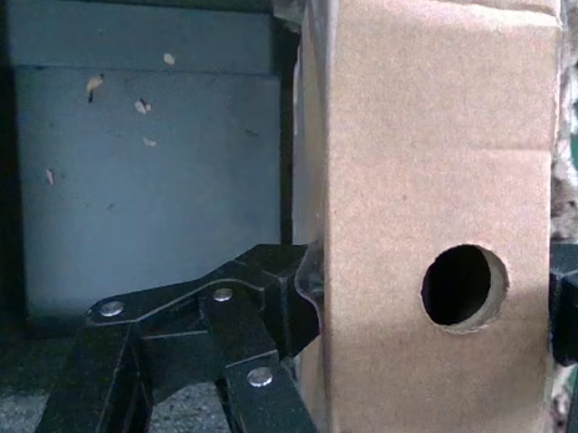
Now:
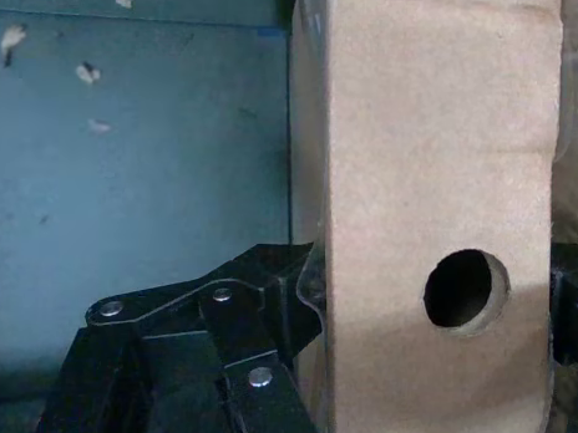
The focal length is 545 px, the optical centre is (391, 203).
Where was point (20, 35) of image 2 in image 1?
[99, 81]
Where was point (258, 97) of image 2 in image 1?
[259, 123]
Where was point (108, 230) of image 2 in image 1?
[154, 215]
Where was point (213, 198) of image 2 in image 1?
[227, 193]
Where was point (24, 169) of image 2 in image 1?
[99, 172]
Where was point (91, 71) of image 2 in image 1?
[145, 105]
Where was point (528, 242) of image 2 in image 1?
moved
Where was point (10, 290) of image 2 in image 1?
[86, 256]
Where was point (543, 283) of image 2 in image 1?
moved
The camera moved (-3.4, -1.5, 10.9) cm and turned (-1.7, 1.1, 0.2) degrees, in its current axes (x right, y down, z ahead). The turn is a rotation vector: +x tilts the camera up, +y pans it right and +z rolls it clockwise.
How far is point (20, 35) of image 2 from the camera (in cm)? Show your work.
In image 1: (99, 81)
Lens distortion: small
With the camera's turn undone = (99, 81) rotated by (1.7, -1.1, -0.2) degrees = (83, 64)
Parallax in x = 83 - 20 = 63 px
Pixels from centre = 83 - 391 = -308 px
Depth = (focal length * move right - pixels from centre * move ahead) / parallax = (545 * (-3.4) - (-308) * 10.9) / 63 = (-1853 - (-3357.2)) / 63 = 1504.2 / 63 = 23.9 cm
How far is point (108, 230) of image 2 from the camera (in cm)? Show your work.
In image 1: (154, 215)
Lens distortion: small
With the camera's turn undone = (154, 215) rotated by (1.7, -1.1, -0.2) degrees = (142, 200)
Parallax in x = 142 - 108 = 34 px
Pixels from centre = 142 - 391 = -249 px
Depth = (focal length * move right - pixels from centre * move ahead) / parallax = (545 * (-3.4) - (-249) * 10.9) / 34 = (-1853 - (-2714.1)) / 34 = 861.1 / 34 = 25.3 cm
